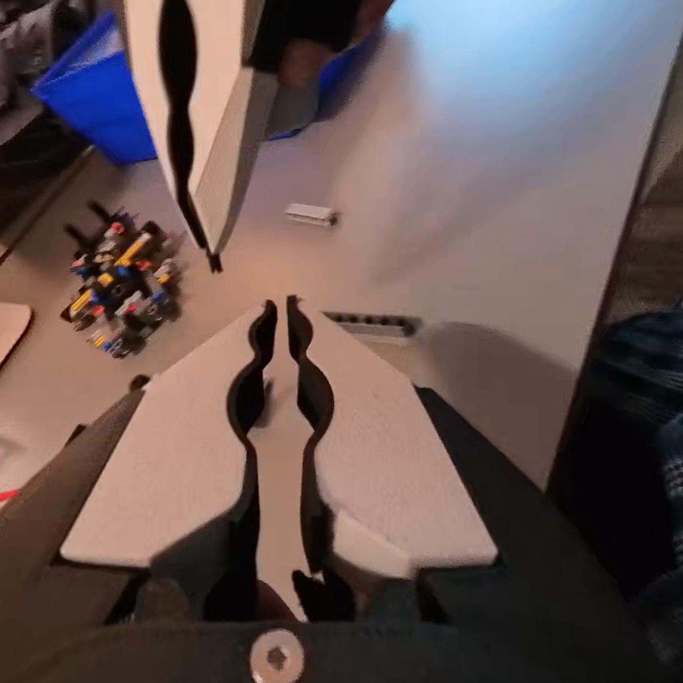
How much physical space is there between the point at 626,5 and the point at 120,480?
35.8cm

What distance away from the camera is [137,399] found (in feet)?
0.284

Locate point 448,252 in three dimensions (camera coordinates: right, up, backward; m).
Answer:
(0.050, 0.044, -0.231)

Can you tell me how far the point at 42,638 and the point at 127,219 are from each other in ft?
1.353

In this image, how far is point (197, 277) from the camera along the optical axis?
30.4cm

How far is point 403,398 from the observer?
0.311 ft

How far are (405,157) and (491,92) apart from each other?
0.062 m

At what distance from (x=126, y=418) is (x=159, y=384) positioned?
0.012 m

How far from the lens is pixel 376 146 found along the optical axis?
0.304 m

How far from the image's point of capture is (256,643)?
0.049 meters

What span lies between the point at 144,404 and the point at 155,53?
0.126m

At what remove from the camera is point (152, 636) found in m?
0.048

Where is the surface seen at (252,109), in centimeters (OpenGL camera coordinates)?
(-2.9, 7.2, -13.7)

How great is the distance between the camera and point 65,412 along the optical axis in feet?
0.912

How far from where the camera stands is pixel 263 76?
132mm

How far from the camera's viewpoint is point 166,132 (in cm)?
15.0

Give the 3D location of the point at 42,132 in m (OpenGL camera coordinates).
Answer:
(-0.385, 0.269, -0.528)
